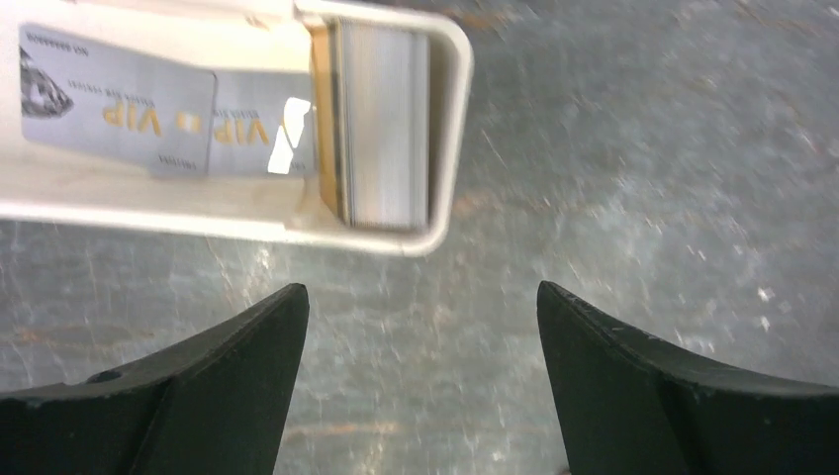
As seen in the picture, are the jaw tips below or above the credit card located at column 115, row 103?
In the picture, the jaw tips are below the credit card located at column 115, row 103.
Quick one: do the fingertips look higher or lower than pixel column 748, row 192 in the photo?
In the photo, the fingertips appear lower than pixel column 748, row 192.
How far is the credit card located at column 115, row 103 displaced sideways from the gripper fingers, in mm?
Probably 151 millimeters left.
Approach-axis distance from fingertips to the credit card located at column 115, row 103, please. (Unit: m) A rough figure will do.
That'd be 0.11 meters.
